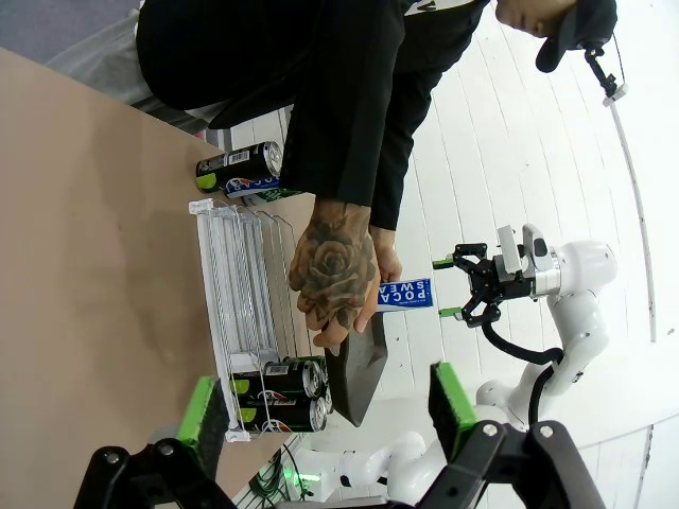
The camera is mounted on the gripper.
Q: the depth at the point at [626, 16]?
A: 177.6cm
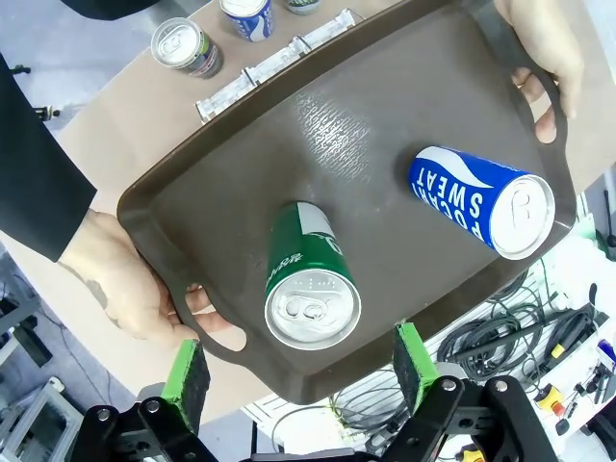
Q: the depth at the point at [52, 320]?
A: 155.4cm
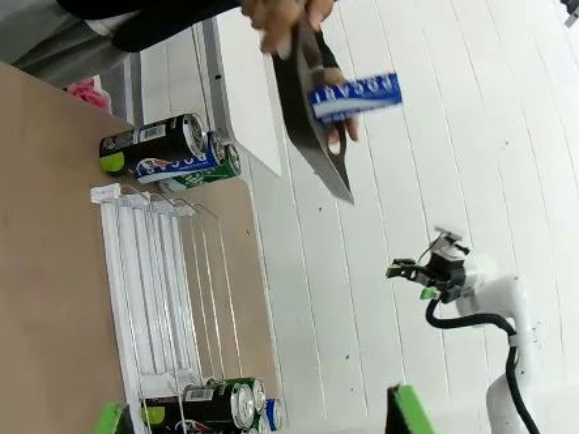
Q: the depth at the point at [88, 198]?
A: 54.3cm
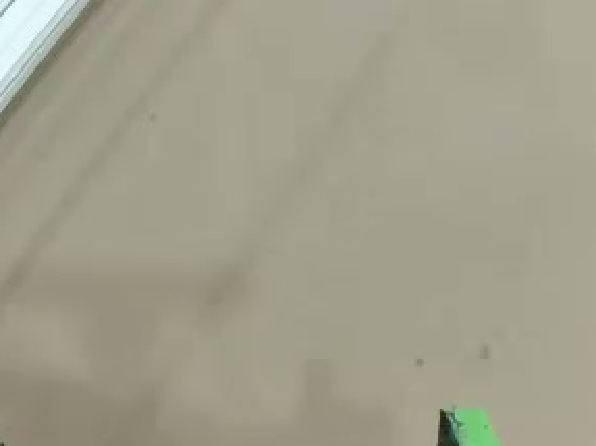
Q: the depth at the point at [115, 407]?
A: 23.7cm
